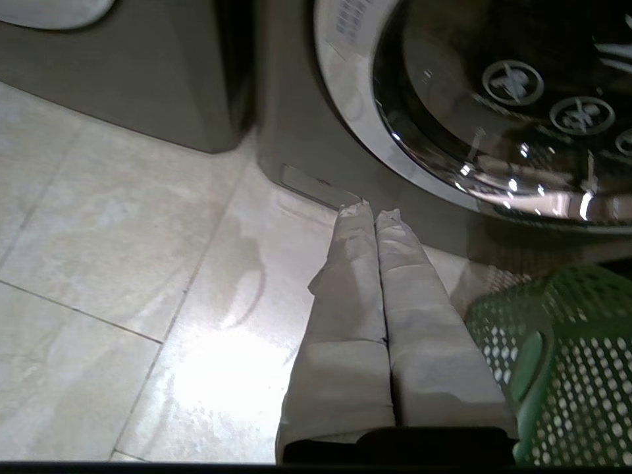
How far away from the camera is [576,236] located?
650mm

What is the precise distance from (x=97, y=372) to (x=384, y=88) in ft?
2.423

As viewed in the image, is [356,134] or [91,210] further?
[91,210]

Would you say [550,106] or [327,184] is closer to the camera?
[550,106]

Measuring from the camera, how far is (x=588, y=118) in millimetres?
409

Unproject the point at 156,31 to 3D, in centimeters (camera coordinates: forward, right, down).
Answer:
(52.7, -19.4, -24.9)

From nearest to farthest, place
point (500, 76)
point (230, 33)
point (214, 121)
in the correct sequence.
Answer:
point (500, 76), point (230, 33), point (214, 121)

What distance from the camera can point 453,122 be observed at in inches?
19.39

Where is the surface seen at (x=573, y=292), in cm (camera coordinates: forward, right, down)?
(75.0, 46.5, 10.1)

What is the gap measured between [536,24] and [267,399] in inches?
29.52

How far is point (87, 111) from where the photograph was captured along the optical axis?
0.864 m

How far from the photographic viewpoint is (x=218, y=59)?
1.872ft

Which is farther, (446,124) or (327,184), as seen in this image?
(327,184)

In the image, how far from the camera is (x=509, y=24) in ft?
1.133

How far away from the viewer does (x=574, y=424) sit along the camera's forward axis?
77.2cm

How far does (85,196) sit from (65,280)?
173 millimetres

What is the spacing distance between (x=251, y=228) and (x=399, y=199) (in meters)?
0.334

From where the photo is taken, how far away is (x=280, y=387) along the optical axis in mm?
836

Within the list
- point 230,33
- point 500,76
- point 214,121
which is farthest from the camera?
point 214,121

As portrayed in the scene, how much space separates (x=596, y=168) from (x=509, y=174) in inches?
3.91

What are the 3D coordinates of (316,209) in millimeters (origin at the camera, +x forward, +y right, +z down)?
(926, 1, -60)

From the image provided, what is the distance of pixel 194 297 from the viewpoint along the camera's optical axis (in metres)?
0.867

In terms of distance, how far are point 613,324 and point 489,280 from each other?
0.824 ft
